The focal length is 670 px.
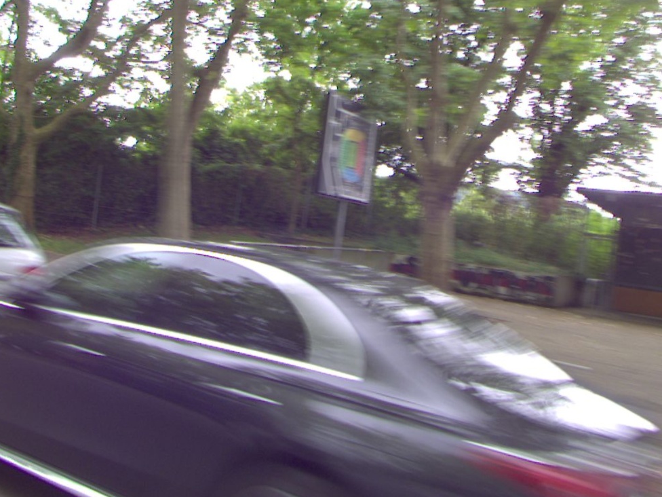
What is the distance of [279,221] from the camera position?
26756mm

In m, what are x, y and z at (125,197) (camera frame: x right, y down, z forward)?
(-7.44, -1.76, 24.15)

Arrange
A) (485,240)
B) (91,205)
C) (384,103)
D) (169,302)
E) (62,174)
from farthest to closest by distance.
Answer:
(91,205) → (62,174) → (485,240) → (384,103) → (169,302)

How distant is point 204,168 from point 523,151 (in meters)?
15.6

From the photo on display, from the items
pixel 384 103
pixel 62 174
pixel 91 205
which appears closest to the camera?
pixel 384 103

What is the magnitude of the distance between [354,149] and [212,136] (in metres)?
10.7

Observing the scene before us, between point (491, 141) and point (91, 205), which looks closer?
point (491, 141)

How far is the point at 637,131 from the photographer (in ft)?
78.1

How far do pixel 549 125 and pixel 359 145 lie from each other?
1039 centimetres

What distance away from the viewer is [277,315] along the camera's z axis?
9.24 feet

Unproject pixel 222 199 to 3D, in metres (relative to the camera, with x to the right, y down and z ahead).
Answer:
(-3.99, -1.71, 24.53)

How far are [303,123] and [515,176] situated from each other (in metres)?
9.36

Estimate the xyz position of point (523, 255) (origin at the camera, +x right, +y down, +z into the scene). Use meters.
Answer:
(6.17, 0.21, 21.37)

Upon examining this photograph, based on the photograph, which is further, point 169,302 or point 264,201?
point 264,201

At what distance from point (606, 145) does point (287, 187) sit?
459 inches

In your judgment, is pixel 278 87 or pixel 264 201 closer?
pixel 278 87

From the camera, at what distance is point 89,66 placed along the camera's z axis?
78.1 feet

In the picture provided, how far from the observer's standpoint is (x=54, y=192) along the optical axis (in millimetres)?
23948

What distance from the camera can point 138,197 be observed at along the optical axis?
2465 centimetres

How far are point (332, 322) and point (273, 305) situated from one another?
325 millimetres

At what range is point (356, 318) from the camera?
8.95 ft

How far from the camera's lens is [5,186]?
86.4 ft

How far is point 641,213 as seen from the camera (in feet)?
58.7
